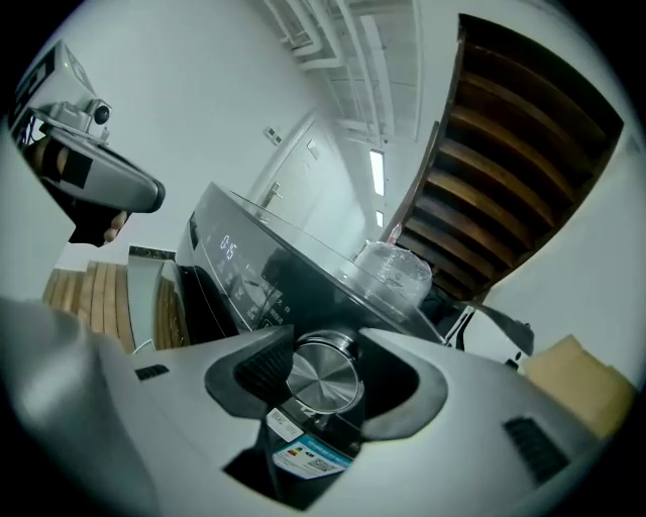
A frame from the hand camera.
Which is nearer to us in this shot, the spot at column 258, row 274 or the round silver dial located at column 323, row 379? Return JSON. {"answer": "round silver dial located at column 323, row 379"}
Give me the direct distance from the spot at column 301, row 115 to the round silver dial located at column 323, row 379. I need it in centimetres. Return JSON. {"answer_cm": 200.5}
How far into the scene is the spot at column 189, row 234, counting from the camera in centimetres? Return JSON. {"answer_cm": 28.2}
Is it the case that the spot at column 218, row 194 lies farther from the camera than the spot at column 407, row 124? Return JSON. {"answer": false}
